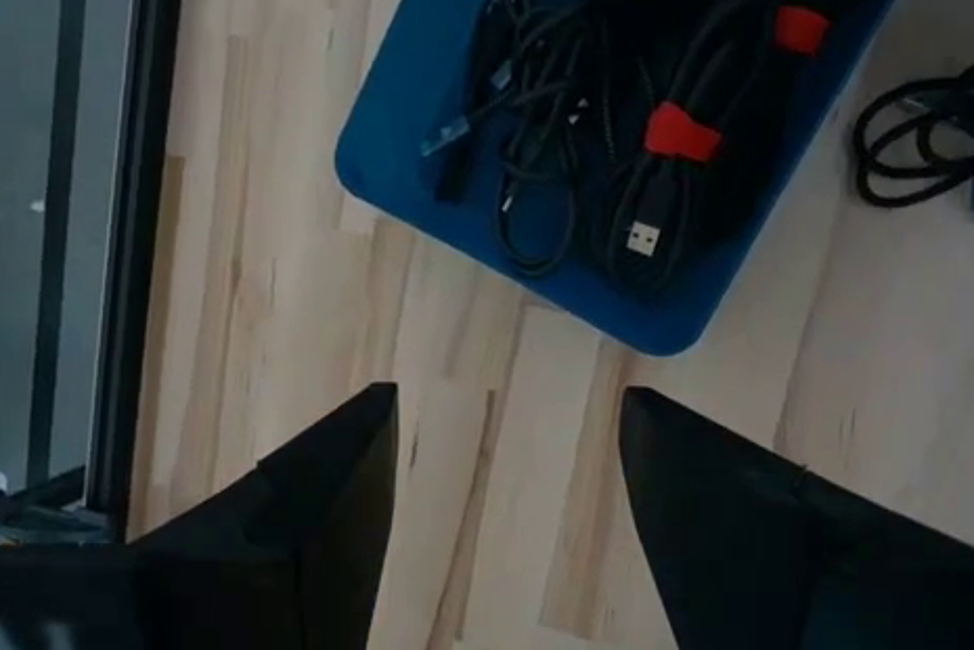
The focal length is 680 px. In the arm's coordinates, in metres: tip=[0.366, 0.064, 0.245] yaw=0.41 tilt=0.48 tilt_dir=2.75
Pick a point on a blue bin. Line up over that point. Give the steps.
Blue bin: pixel (405, 107)
Where the gripper would land: (637, 345)
Gap right in the image ≈ -0.113 m
Gap up in the image ≈ 0.114 m
Image right, in the arm's axes = (cos(yaw), sin(yaw)) = (cos(0.41), sin(0.41)) = (0.917, 0.399)
Image up, in the arm's axes = (-sin(yaw), cos(yaw)) = (-0.399, 0.917)
Move = gap right × image right + gap up × image up = -0.113 × (0.917, 0.399) + 0.114 × (-0.399, 0.917) = (-0.149, 0.059) m
New position = tip + move = (0.366, 0.064) + (-0.149, 0.059) = (0.217, 0.123) m
Length of the move = √((-0.149)² + 0.059²) = 0.160 m
Lined up already (within 0.02 m)? 0.160 ≥ 0.02, so no
